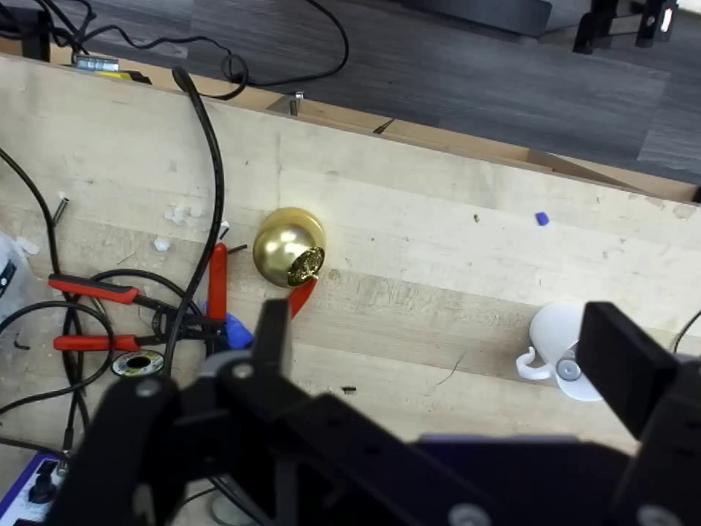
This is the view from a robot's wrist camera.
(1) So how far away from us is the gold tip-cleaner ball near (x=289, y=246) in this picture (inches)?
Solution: 18.7 in
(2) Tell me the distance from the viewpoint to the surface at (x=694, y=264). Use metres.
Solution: 0.565 m
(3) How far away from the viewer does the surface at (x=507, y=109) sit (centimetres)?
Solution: 143.4 cm
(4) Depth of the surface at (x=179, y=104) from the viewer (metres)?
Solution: 0.488 m
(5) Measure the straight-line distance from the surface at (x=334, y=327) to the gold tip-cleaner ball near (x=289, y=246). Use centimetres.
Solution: 13.3 cm
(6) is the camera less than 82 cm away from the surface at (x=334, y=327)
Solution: yes
